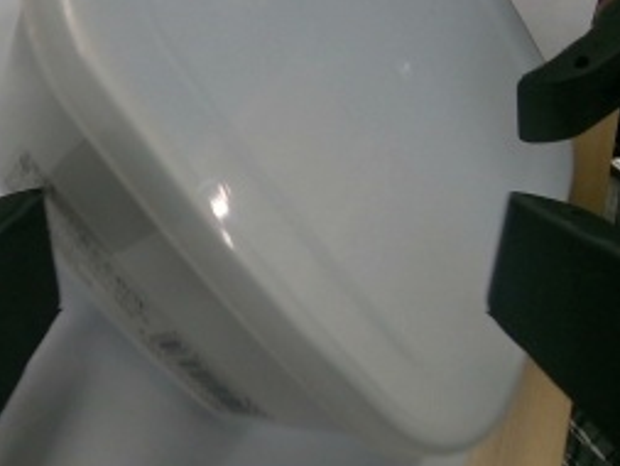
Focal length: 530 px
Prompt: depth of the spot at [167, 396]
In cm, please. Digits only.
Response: 13.1

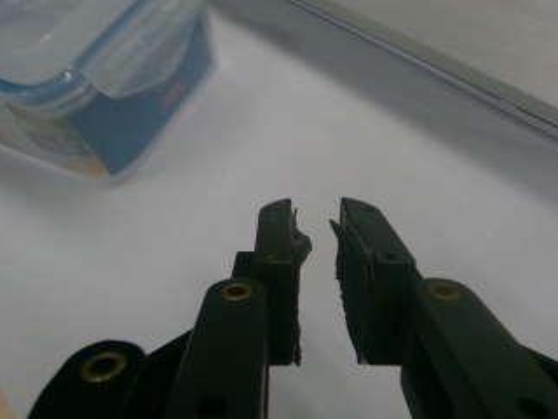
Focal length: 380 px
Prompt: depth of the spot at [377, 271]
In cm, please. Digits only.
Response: 7.7

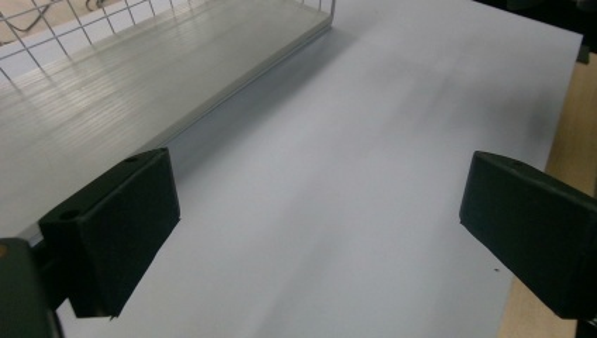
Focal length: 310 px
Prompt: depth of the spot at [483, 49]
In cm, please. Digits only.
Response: 36.1

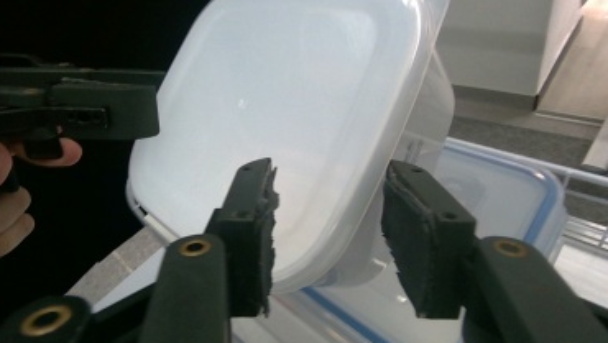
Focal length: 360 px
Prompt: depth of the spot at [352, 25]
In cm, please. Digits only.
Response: 16.7

